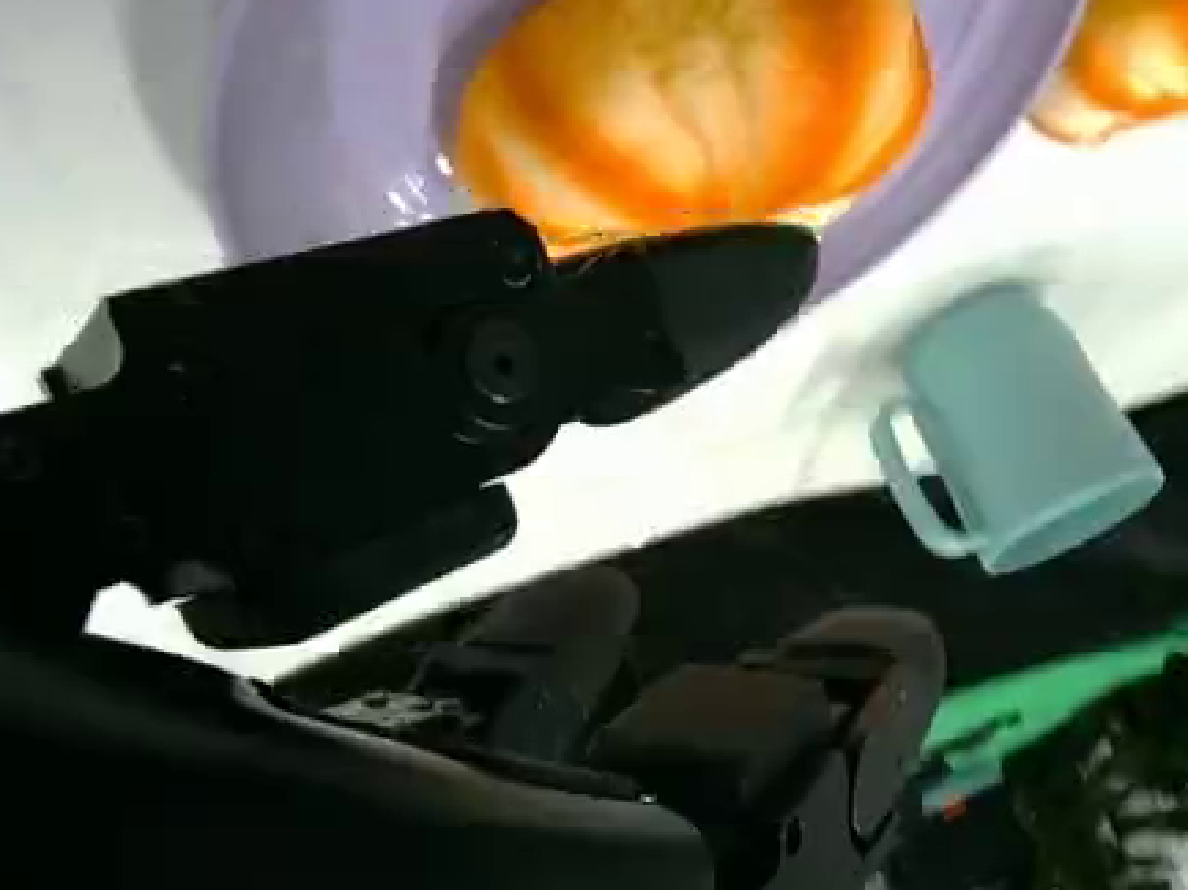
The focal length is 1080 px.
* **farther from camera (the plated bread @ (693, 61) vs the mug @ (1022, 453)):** The mug
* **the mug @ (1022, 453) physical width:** 9.3 centimetres
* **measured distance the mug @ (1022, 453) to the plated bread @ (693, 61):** 24.1 centimetres
